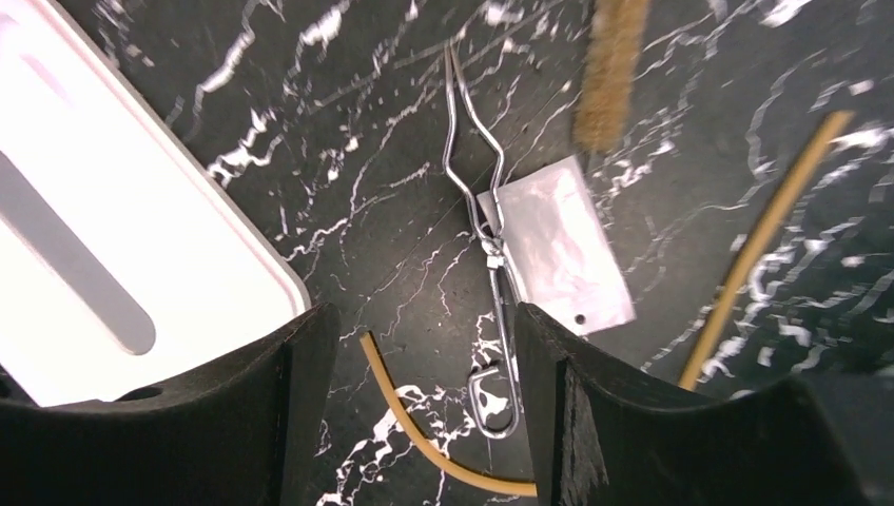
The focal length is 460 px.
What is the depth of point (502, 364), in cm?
28.6
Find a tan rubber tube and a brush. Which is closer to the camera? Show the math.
Tan rubber tube: at (501, 485), depth ≈ 29.6 cm
Brush: at (600, 137), depth ≈ 23.9 cm
Comparison: 23.9 < 29.6
Closer to the camera: brush
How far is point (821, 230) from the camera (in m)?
0.24
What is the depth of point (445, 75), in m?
0.26
